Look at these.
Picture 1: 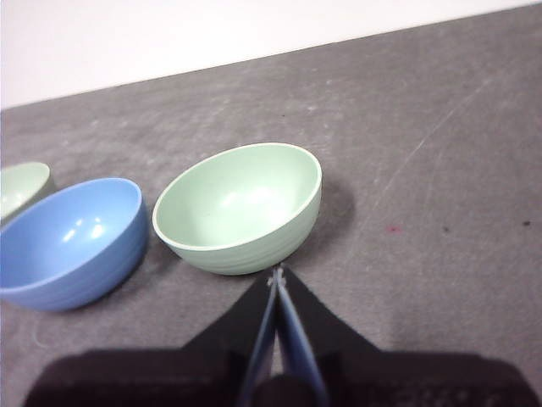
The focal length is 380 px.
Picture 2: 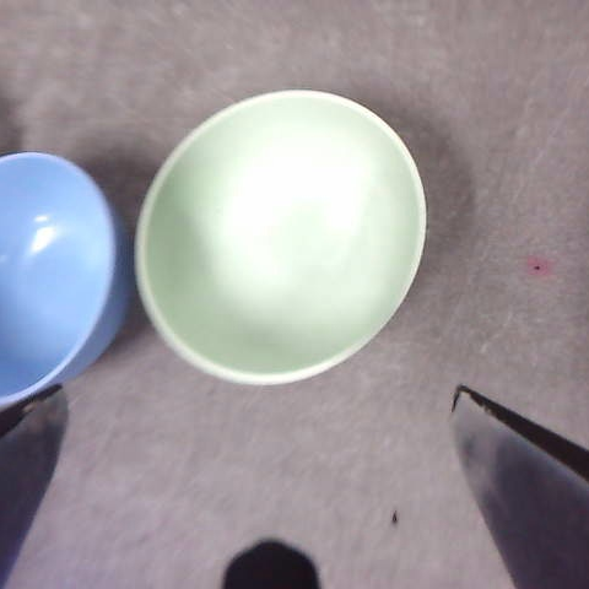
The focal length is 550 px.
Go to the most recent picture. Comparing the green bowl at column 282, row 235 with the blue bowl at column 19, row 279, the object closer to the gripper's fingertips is the green bowl.
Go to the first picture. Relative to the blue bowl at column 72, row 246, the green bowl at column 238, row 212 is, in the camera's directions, 161 mm right, 33 mm up and 14 mm back.
